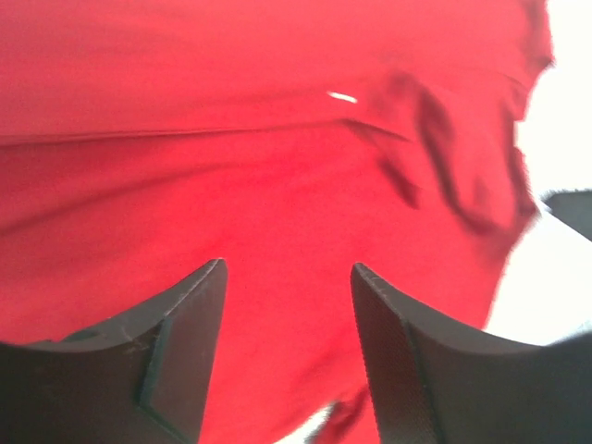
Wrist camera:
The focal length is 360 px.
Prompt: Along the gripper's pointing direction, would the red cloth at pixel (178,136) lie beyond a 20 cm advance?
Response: No.

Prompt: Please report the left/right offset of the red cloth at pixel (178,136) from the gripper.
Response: 6.0 cm left.

